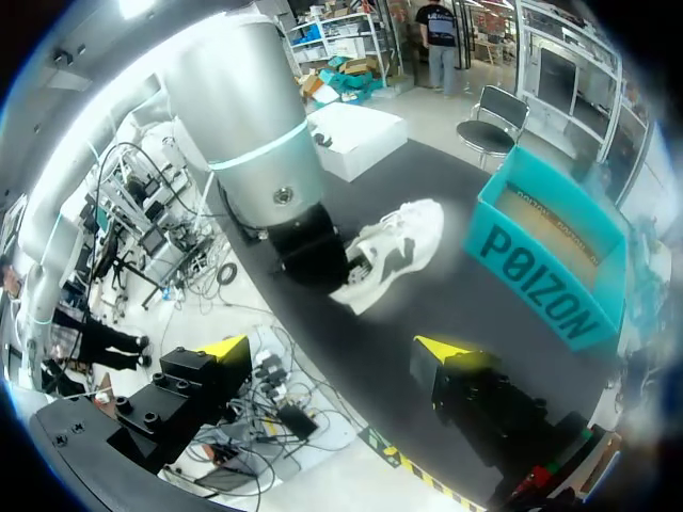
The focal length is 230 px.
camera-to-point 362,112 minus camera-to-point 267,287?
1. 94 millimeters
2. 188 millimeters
2
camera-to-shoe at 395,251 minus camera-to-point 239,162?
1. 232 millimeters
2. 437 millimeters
1
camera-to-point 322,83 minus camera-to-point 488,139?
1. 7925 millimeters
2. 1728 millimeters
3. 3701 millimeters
2
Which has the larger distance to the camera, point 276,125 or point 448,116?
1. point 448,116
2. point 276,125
1
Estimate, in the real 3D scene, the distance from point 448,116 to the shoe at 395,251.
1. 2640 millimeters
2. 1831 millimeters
1
